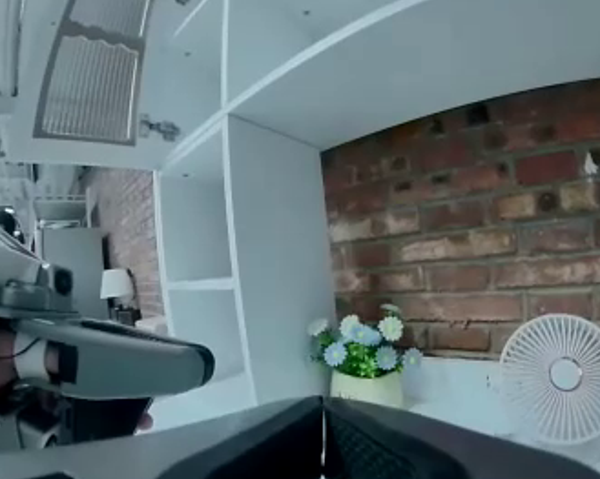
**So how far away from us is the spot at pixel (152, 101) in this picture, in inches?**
Approximately 23.0 in.

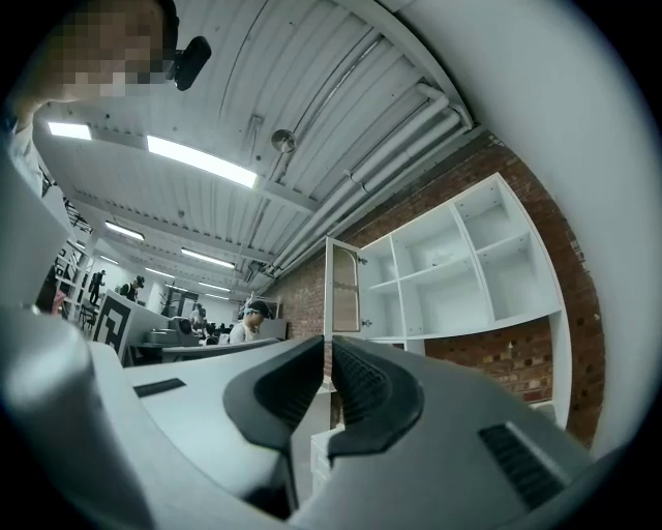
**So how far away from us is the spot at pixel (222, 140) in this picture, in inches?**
Approximately 45.7 in.

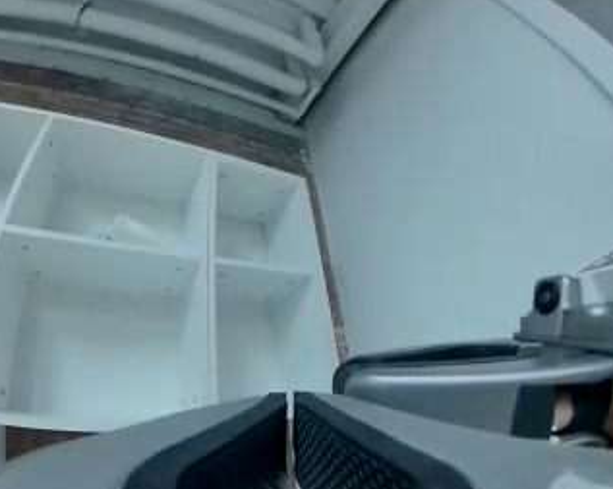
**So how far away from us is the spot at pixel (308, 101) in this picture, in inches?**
Approximately 51.3 in.

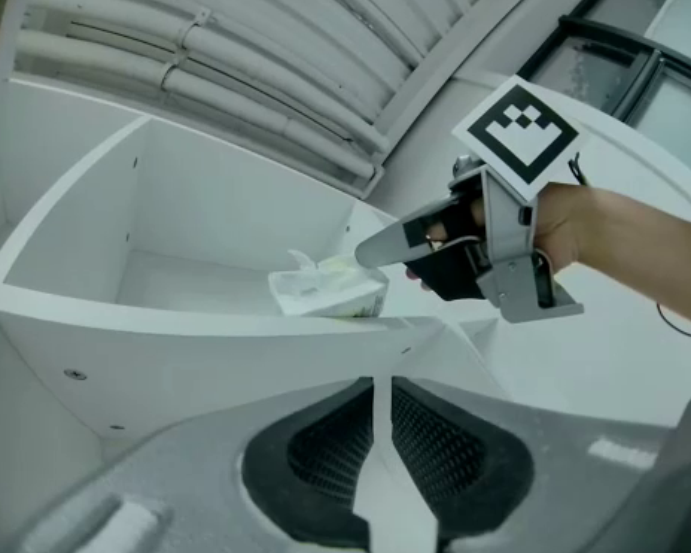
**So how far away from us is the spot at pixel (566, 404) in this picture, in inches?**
Approximately 11.9 in.

